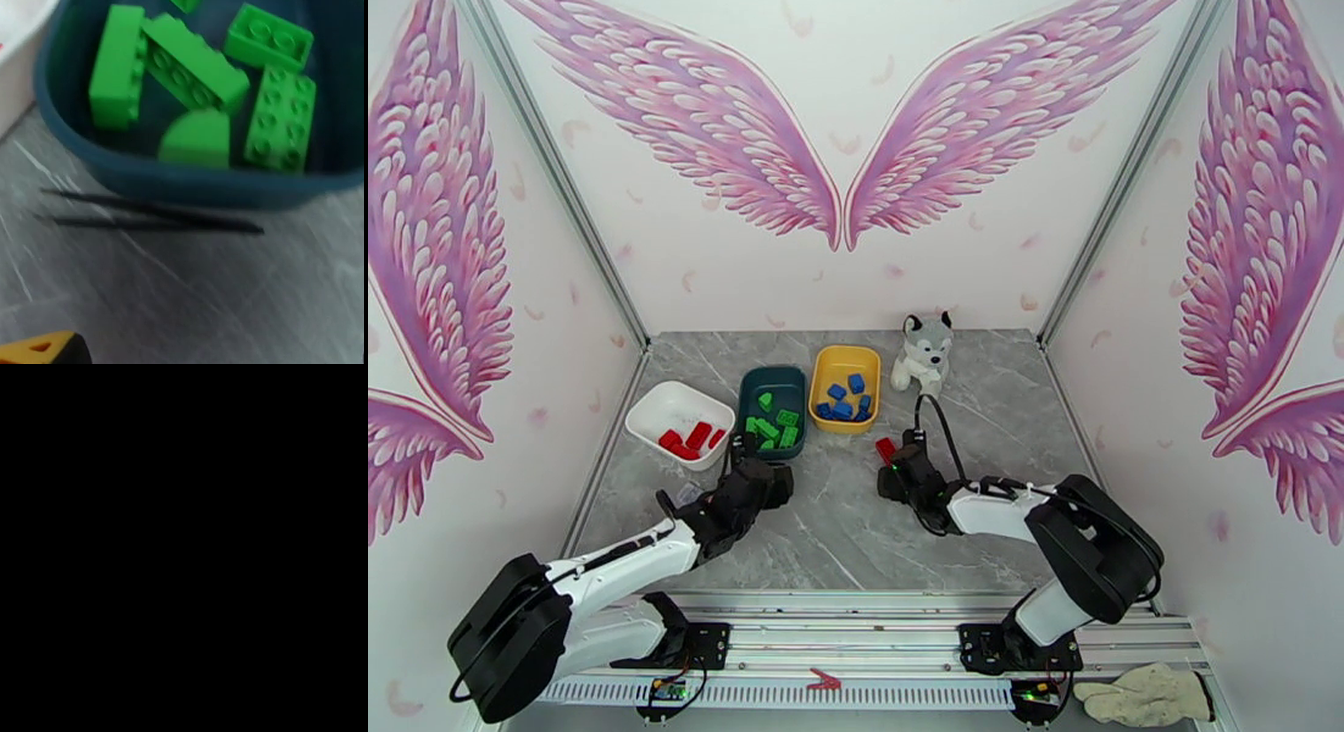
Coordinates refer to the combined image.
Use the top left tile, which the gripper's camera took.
Estimate how much forward motion is left before the fingertips draw level with the dark teal tray at [240, 183]. Measure in mm. Roughly is fine.
52
